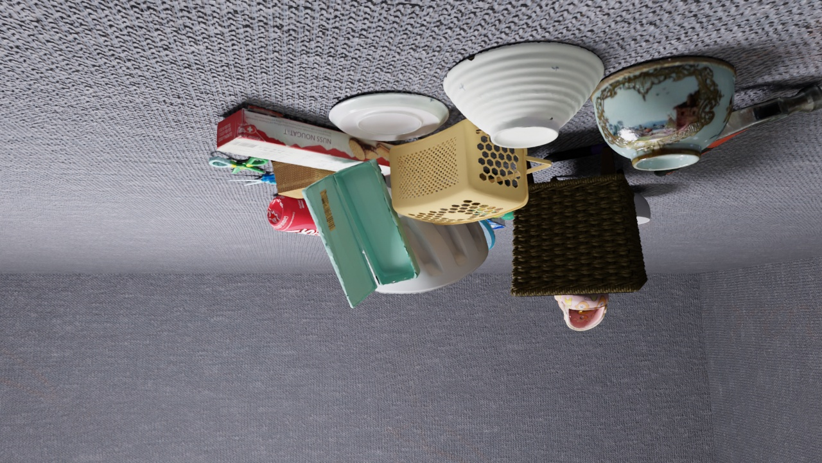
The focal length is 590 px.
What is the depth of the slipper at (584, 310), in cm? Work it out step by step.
Edge pixels: (554, 299), (608, 299)
Real size across the view ≈ 9.9 cm
Size in the image = 608 - 554 = 54 px
Depth = focal length × real size / size in the image = 590 × 9.9 / 54 = 108.2 cm
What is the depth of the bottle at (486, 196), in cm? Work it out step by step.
Edge pixels: (460, 195), (519, 195)
Real size across the view ≈ 11.6 cm
Size in the image = 519 - 460 = 59 px
Depth = focal length × real size / size in the image = 590 × 11.6 / 59 = 116.0 cm
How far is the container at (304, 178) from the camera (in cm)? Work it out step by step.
Edge pixels: (271, 162), (334, 172)
Real size across the view ≈ 10.0 cm
Size in the image = √((334 - 271)² + (172 - 162)²) = 64 px
Depth = focal length × real size / size in the image = 590 × 10.0 / 64 = 92.2 cm
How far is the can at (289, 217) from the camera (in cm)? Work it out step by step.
Edge pixels: (266, 215), (314, 221)
Real size across the view ≈ 10.1 cm
Size in the image = √((314 - 266)² + (221 - 215)²) = 48 px
Depth = focal length × real size / size in the image = 590 × 10.1 / 48 = 124.1 cm
